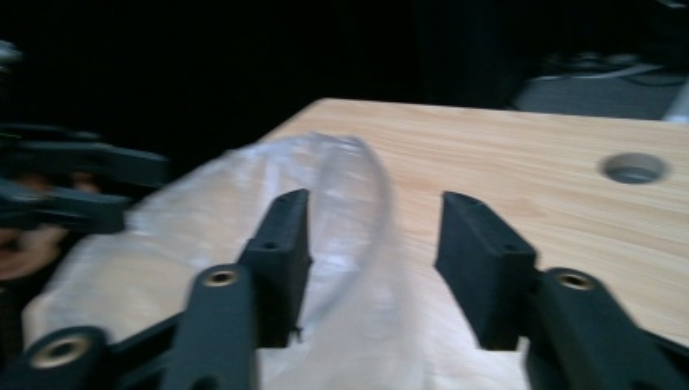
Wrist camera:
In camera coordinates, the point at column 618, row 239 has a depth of 27 cm.
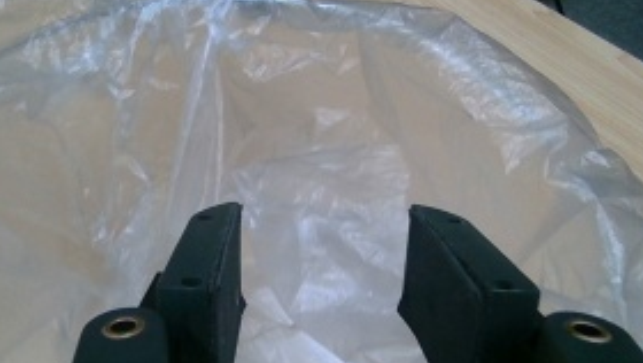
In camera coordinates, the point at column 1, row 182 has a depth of 28 cm.
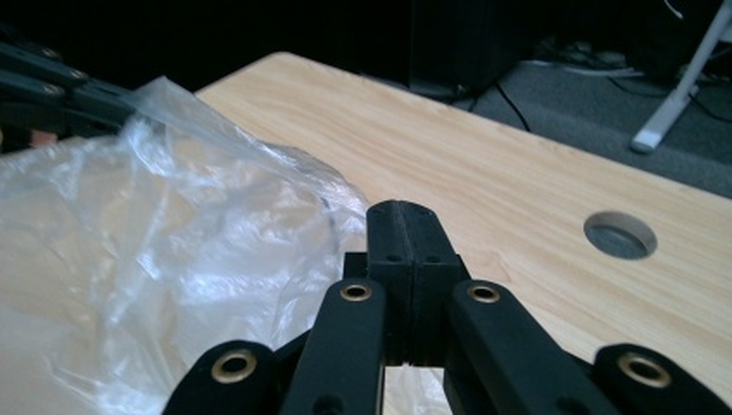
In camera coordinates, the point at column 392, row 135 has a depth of 42 cm.
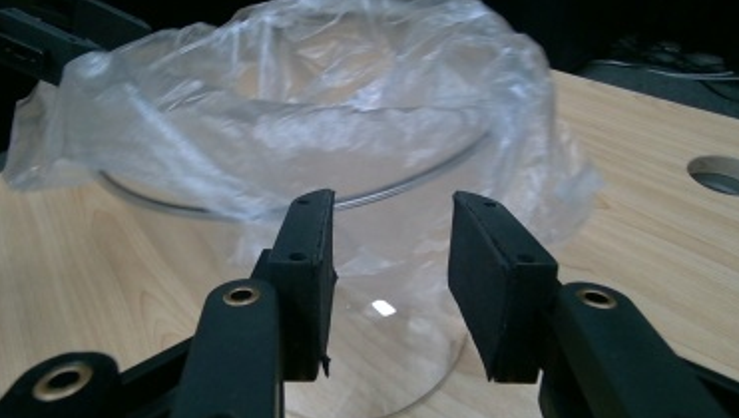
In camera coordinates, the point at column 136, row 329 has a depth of 28 cm.
